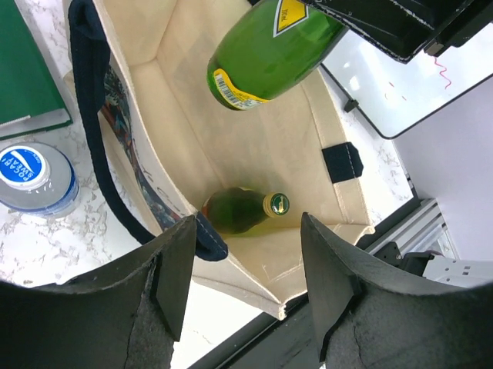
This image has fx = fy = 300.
Give the green book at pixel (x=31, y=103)'s coordinates in the camera frame, in cm, with axes x right, y down, z forward.
(-24.7, -9.3, 33.7)

